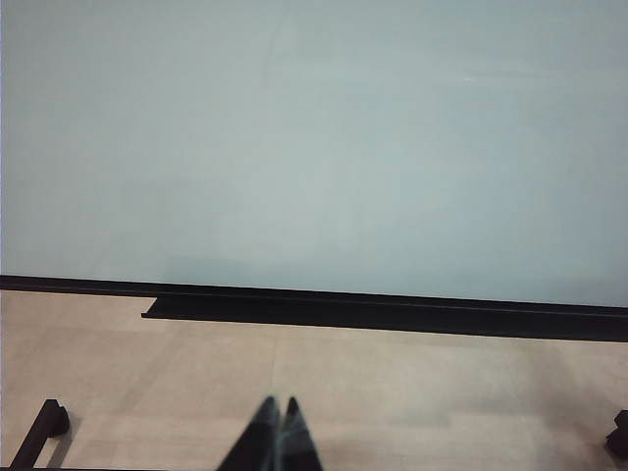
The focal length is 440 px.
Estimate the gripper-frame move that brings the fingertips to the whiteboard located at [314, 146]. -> Left by 3 millimetres, down by 70 millimetres and forward by 409 millimetres.
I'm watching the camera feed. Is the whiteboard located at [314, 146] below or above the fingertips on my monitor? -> Above.
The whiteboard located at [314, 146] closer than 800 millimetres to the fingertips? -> Yes.
